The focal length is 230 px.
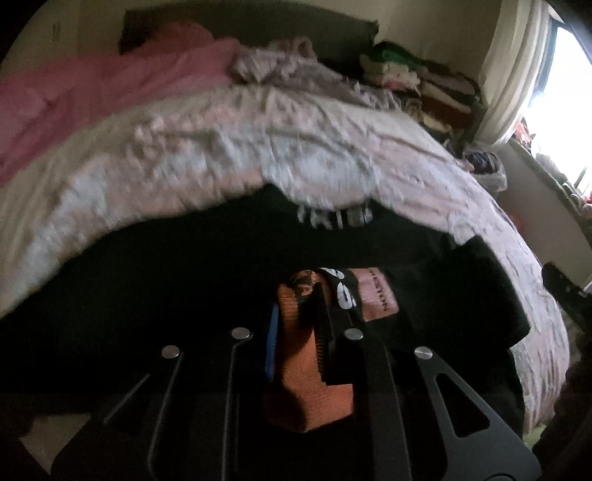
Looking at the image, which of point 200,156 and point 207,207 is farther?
point 200,156

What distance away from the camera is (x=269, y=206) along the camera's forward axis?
0.22 meters

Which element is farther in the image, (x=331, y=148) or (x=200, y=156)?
(x=331, y=148)

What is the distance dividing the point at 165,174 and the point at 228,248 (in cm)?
16.0

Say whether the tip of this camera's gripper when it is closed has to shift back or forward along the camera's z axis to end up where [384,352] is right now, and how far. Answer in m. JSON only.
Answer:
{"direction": "back", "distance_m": 0.063}

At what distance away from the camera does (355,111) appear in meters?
0.66

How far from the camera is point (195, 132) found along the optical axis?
0.32m

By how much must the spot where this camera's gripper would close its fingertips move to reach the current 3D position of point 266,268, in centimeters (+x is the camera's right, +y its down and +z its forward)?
(-2.2, -0.9, 4.5)

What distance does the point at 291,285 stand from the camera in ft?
0.39

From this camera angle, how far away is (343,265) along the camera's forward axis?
195 mm

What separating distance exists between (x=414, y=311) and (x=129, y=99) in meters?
0.78

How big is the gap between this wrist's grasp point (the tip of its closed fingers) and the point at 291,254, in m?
0.06

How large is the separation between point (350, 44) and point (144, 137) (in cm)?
183.9

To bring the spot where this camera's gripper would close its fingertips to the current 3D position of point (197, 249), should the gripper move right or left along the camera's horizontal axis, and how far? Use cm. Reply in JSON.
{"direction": "left", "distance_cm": 7.8}

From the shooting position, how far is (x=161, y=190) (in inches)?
8.87

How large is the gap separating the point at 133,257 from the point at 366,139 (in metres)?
0.51

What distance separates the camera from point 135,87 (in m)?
0.44

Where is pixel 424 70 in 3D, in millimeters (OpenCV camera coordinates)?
(958, -1220, 1142)

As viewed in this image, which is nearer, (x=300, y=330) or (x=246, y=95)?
(x=300, y=330)

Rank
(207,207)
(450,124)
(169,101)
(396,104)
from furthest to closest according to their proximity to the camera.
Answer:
(450,124)
(396,104)
(169,101)
(207,207)

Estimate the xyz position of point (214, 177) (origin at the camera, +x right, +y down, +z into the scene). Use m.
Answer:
(-0.098, -0.070, 0.258)

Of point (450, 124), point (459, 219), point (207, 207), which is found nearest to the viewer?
point (207, 207)

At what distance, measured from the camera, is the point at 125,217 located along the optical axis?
17.8 cm

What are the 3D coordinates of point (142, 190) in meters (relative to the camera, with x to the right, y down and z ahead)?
(-0.182, -0.054, 0.224)

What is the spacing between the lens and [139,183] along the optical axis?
235 millimetres

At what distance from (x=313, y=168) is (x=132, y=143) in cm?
30.7

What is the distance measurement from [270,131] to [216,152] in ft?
0.40
